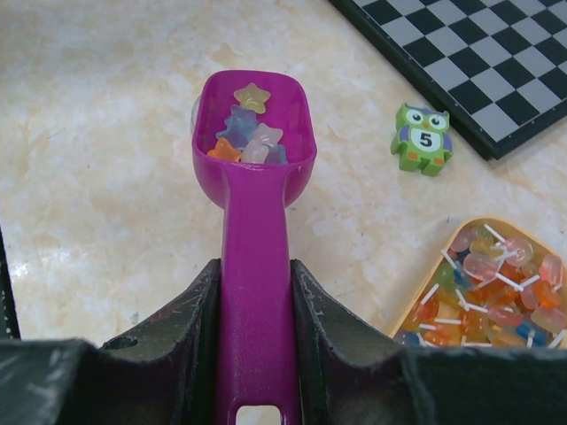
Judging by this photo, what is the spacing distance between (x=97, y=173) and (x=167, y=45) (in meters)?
0.168

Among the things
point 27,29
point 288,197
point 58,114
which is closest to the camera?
point 288,197

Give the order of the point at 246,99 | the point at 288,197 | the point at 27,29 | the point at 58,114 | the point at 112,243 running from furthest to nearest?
the point at 27,29 > the point at 58,114 > the point at 112,243 > the point at 246,99 > the point at 288,197

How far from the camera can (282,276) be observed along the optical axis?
11.9 centimetres

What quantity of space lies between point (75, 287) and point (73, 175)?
0.333ft

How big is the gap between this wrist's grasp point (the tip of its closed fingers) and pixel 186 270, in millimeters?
173

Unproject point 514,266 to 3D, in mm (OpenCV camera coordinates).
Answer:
(174, 41, 293)

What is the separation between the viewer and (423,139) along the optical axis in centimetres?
36.9

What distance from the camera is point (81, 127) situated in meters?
0.351

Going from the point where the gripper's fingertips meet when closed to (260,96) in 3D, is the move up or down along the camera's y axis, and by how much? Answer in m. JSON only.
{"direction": "up", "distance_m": 0.089}

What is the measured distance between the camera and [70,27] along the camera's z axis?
402mm

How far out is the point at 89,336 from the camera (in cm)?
27.5

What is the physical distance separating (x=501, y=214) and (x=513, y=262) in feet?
0.283

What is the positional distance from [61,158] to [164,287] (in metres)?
0.154

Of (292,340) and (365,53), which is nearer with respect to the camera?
(292,340)

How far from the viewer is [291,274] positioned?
128mm

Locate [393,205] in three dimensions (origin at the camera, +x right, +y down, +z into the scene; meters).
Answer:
(0.101, -0.006, 0.355)

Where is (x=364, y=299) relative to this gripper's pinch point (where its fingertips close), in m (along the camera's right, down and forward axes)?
(0.075, 0.049, 0.165)

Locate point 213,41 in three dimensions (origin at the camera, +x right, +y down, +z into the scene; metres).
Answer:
(-0.077, -0.188, 0.418)

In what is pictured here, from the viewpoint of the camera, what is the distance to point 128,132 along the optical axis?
355 mm

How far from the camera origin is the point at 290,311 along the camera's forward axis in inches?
4.49

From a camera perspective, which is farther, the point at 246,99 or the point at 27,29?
the point at 27,29

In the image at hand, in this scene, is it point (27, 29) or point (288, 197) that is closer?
point (288, 197)

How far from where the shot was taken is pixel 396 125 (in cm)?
39.5

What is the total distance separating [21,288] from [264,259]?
0.836 ft

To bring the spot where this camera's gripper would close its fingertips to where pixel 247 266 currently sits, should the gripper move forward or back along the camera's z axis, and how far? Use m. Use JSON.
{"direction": "back", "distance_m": 0.028}
